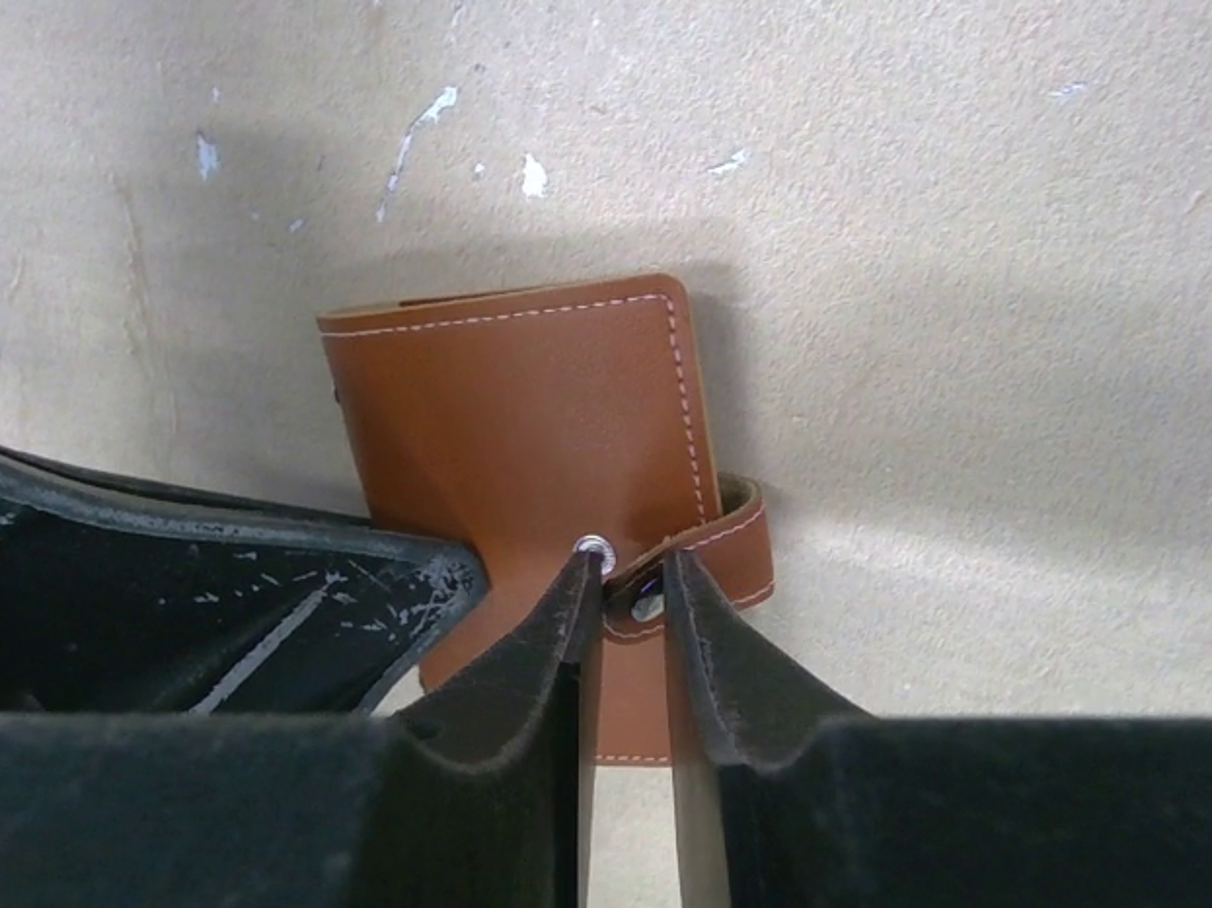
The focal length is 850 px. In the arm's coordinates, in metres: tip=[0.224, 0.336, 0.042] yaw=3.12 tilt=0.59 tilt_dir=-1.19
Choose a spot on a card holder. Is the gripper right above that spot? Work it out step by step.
Card holder: pixel (523, 412)
Spot straight below the gripper: (649, 539)
Gap right in the picture ≈ -0.024 m
Gap up in the picture ≈ 0.023 m
Picture right, in the arm's axes = (cos(yaw), sin(yaw)) = (cos(3.12), sin(3.12)) = (-1.000, 0.022)
Picture up, in the arm's axes = (-sin(yaw), cos(yaw)) = (-0.022, -1.000)
Move = gap right * picture right + gap up * picture up = -0.024 * (-1.000, 0.022) + 0.023 * (-0.022, -1.000) = (0.023, -0.024) m
Target = tip + move = (0.224, 0.336) + (0.023, -0.024) = (0.247, 0.312) m
Distance to move = sqrt(0.023^2 + (-0.024)^2) = 0.033 m
Lined up (within 0.02 m)? 0.033 >= 0.02, so no
